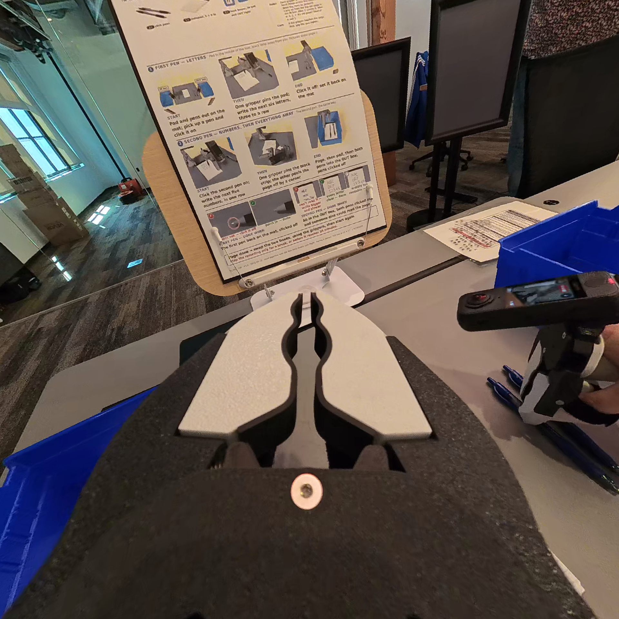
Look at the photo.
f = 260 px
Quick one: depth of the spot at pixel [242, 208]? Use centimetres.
roughly 38.3 cm

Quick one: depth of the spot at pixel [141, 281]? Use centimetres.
roughly 248.4 cm

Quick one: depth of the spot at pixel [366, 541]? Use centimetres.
roughly 4.3 cm

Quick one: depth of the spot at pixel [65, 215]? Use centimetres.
roughly 399.2 cm

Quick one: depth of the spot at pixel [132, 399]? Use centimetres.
roughly 31.9 cm

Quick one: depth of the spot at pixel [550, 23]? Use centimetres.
roughly 123.0 cm

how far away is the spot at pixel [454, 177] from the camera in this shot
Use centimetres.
roughly 90.4 cm

